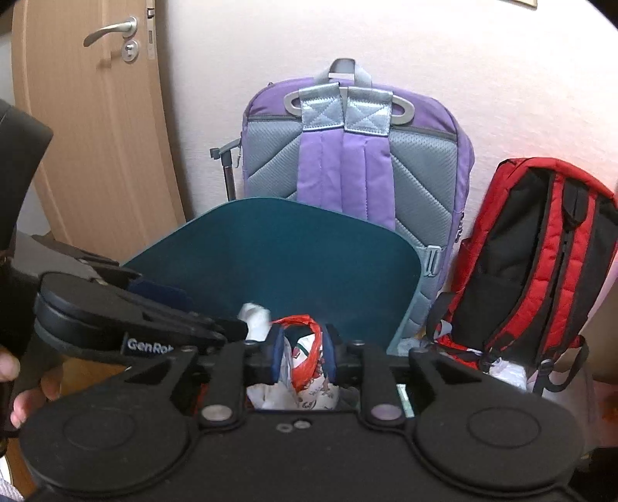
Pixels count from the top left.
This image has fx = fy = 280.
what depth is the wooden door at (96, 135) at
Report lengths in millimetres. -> From the lens, the wooden door at (96, 135) is about 573 mm away.
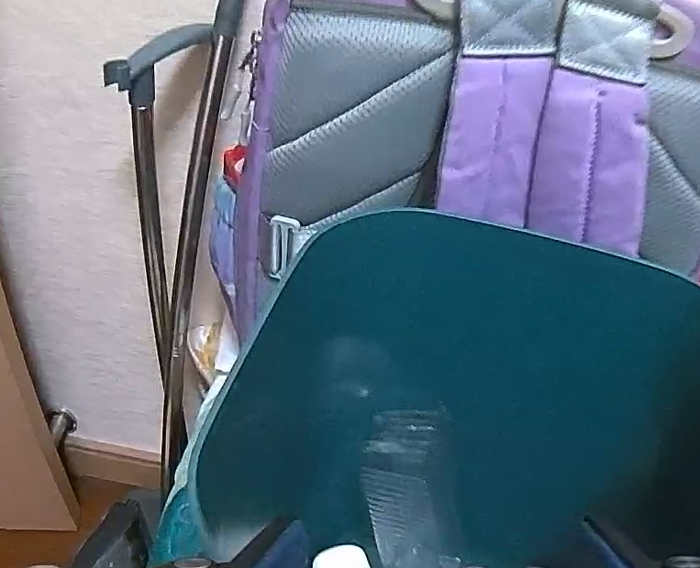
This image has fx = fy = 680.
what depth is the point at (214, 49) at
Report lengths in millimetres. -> From the lens, the point at (214, 49) is about 525 mm away.
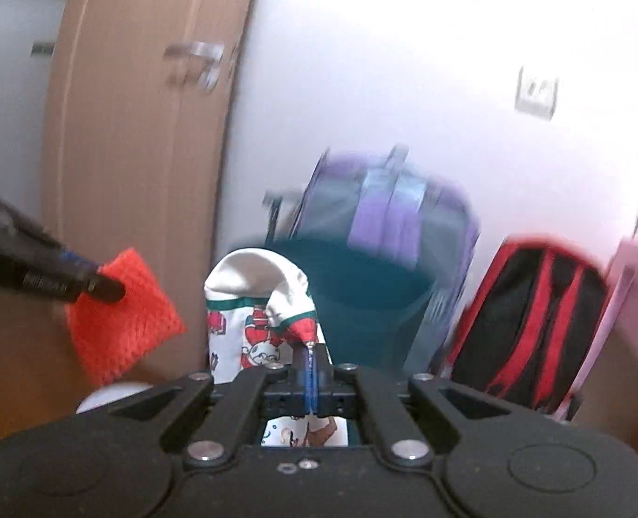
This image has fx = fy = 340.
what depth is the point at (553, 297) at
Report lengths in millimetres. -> From the lens, the point at (553, 297) is about 535 mm away.
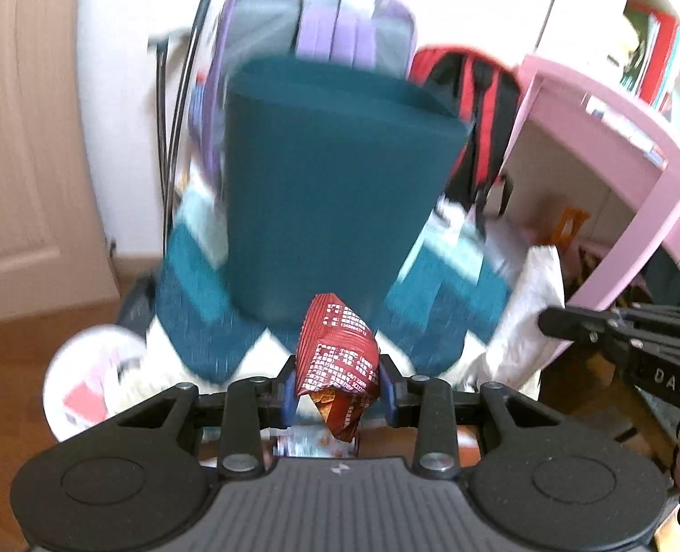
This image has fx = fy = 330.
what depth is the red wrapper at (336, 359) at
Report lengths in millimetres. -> From the lens, the red wrapper at (336, 359) is about 126 mm away.
